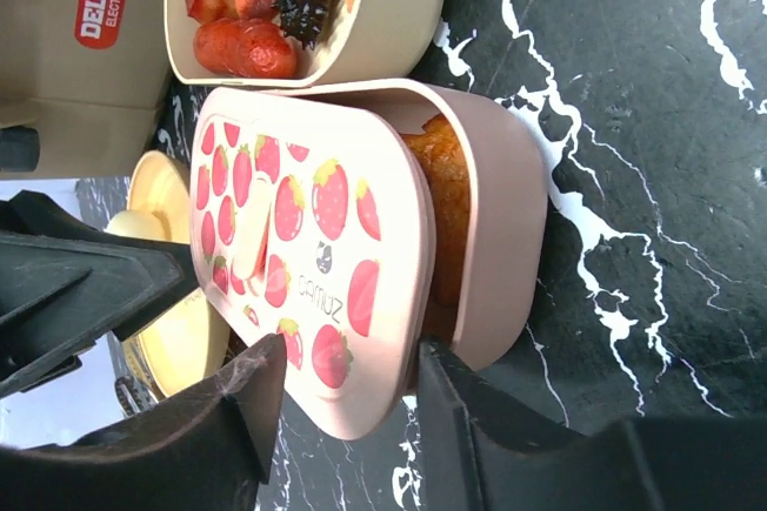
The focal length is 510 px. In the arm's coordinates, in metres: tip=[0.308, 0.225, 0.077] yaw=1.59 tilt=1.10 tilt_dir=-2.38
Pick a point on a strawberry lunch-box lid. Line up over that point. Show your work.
Strawberry lunch-box lid: pixel (313, 235)
Spot straight below the gripper: (360, 344)
Error right in the picture ~ -0.029 m
Error up in the picture ~ 0.031 m
Picture right, in the arm's axes = (cos(yaw), sin(yaw)) = (cos(1.59), sin(1.59)) = (-0.019, 1.000)
Picture up, in the arm's axes = (-sin(yaw), cos(yaw)) = (-1.000, -0.019)
Move = error right * picture right + error up * picture up = -0.029 * (-0.019, 1.000) + 0.031 * (-1.000, -0.019) = (-0.030, -0.030) m
New position = tip + move = (0.308, 0.225) + (-0.030, -0.030) = (0.278, 0.195) m
Distance to move = sqrt((-0.030)**2 + (-0.030)**2) = 0.042 m
Lined up to begin with (within 0.02 m)? 0.042 >= 0.02, so no
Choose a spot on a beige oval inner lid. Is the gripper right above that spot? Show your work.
Beige oval inner lid: pixel (185, 340)
Spot straight below the gripper: (360, 344)
Error right in the picture ~ -0.289 m
Error up in the picture ~ -0.064 m
Picture right, in the arm's axes = (cos(yaw), sin(yaw)) = (cos(1.59), sin(1.59)) = (-0.019, 1.000)
Picture up, in the arm's axes = (-sin(yaw), cos(yaw)) = (-1.000, -0.019)
Move = error right * picture right + error up * picture up = -0.289 * (-0.019, 1.000) + (-0.064) * (-1.000, -0.019) = (0.069, -0.288) m
New position = tip + move = (0.308, 0.225) + (0.069, -0.288) = (0.377, -0.063) m
Distance to move = sqrt(0.069**2 + (-0.288)**2) = 0.296 m
Lined up (within 0.02 m)? 0.296 >= 0.02, so no
